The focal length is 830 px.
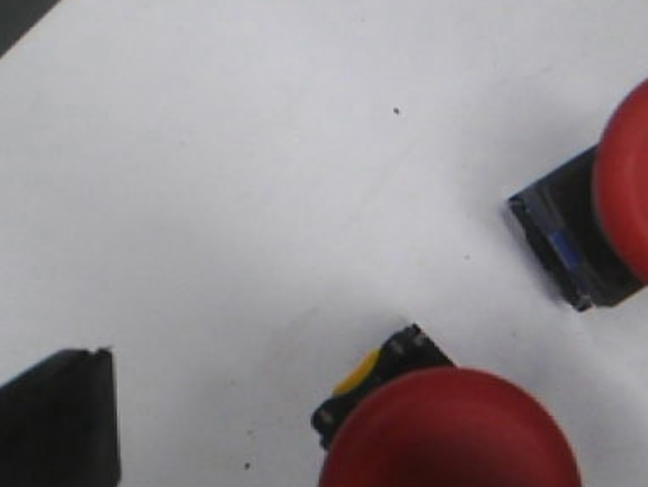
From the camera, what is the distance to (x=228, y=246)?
19.8cm

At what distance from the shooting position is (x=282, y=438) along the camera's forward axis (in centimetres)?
19.5

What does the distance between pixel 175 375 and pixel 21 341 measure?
0.116ft

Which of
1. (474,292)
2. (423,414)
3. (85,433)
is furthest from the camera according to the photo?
(474,292)

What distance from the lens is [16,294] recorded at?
7.86 inches

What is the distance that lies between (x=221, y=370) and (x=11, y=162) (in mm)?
69

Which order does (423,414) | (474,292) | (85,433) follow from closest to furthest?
1. (85,433)
2. (423,414)
3. (474,292)

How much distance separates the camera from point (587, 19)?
0.197 m

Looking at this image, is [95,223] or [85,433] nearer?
[85,433]

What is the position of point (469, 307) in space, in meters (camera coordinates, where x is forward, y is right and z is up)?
(0.195, 0.034, -0.015)

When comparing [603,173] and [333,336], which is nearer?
[603,173]

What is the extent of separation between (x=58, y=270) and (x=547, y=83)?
12.3 cm

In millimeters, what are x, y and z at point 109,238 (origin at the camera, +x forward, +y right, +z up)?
(200, -49, 1)

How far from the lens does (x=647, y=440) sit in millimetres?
191

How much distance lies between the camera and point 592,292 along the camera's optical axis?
0.545 feet

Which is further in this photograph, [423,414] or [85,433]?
[423,414]

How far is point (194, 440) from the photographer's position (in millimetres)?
196

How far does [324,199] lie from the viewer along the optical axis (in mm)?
198

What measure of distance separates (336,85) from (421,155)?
0.026 meters

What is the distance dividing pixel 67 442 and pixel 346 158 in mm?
120

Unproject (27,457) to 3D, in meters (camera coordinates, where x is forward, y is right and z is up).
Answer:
(0.082, -0.027, -0.020)

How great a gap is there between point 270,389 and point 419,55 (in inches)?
3.42

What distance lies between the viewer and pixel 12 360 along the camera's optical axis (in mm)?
199
